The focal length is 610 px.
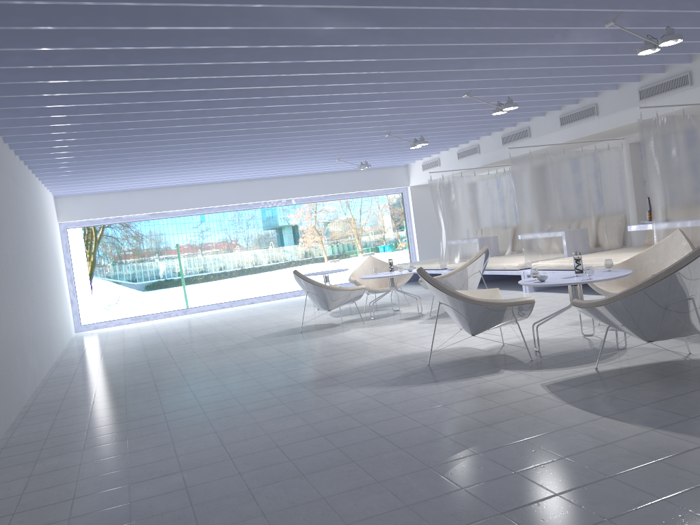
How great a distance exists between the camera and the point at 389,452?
115 inches

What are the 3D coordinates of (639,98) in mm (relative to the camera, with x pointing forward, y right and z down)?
(7294, 3483, -1970)

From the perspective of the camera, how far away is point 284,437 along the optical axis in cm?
337

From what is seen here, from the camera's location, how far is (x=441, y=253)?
10343 millimetres

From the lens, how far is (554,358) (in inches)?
172

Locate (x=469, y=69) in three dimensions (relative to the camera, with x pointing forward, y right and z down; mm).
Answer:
(5625, 1113, -1792)

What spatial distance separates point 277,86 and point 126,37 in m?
1.64

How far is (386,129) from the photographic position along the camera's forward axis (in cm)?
839

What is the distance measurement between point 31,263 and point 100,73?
3.17 m

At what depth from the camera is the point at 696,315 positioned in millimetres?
3375

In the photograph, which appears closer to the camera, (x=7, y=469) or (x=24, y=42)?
(x=7, y=469)

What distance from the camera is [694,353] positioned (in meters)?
4.00

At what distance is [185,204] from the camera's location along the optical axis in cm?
1153

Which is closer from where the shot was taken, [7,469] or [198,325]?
[7,469]

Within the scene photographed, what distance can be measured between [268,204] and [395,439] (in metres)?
9.57

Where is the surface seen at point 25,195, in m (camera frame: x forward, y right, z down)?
(7.13, -3.81, -0.79)

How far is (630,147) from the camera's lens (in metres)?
8.81

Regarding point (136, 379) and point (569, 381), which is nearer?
point (569, 381)

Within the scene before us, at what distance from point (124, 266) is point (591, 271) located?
10687mm

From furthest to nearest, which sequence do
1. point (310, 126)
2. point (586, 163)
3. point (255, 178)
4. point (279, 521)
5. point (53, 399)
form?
point (255, 178) → point (586, 163) → point (310, 126) → point (53, 399) → point (279, 521)

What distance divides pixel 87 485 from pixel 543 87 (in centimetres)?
638

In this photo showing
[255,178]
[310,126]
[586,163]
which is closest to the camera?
[310,126]

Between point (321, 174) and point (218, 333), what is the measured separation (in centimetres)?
520
